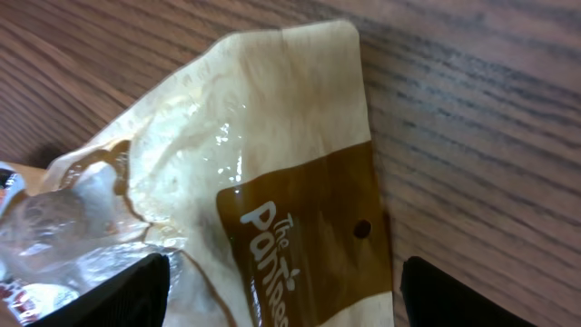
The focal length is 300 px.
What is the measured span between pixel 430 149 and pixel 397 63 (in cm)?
3.7

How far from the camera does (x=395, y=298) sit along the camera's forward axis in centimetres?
13.2

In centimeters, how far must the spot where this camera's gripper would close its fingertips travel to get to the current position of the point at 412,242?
6.3

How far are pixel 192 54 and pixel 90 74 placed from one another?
0.198 feet

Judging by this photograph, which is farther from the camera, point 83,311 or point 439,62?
point 439,62

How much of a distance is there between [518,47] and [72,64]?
20.1cm

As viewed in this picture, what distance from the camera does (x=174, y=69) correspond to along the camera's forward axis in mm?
138

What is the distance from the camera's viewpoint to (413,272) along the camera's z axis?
0.287 ft

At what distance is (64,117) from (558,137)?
228mm

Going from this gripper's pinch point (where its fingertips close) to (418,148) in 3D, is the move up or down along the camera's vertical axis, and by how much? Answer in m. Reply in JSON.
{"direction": "up", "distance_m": 0.040}

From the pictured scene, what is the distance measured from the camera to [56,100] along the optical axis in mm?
158

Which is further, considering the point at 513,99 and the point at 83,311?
the point at 513,99

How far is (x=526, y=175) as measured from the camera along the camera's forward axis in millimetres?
112

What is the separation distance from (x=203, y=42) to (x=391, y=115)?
8.9 centimetres

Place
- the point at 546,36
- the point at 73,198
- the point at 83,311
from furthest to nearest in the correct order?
1. the point at 73,198
2. the point at 546,36
3. the point at 83,311

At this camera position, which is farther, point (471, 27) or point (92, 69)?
point (92, 69)

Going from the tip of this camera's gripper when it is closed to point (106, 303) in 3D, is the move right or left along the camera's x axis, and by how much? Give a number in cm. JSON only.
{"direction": "left", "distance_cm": 4.0}

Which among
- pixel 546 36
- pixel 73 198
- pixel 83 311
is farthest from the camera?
pixel 73 198

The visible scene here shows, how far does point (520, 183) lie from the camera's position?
113 millimetres

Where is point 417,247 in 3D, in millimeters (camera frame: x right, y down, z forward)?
(56, 37, 126)

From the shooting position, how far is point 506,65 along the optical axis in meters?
0.107

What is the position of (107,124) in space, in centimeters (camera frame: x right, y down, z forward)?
(-9.4, -2.0, 15.3)

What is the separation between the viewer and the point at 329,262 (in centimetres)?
11.8

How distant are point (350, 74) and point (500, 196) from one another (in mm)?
76

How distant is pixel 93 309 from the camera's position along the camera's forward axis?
6.1cm

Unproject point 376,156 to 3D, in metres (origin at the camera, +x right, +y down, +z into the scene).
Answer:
(0.037, -0.002, 0.124)

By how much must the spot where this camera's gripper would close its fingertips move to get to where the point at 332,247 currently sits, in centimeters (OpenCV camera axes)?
(1.8, -0.1, 2.3)
